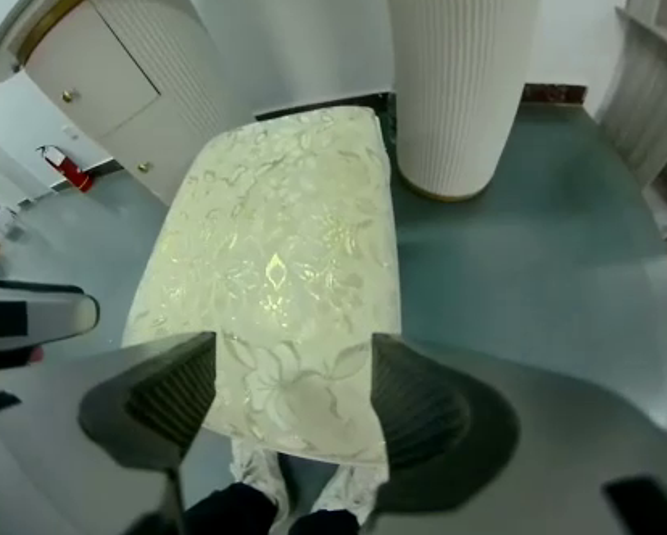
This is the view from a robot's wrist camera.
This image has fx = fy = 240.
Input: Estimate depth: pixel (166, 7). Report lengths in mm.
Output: 203 millimetres
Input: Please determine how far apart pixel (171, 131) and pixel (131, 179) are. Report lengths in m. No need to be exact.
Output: 1.10 metres
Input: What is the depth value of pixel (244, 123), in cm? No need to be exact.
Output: 51 centimetres
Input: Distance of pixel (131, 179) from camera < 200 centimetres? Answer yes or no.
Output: Yes
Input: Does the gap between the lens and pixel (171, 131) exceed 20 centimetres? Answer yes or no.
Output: Yes
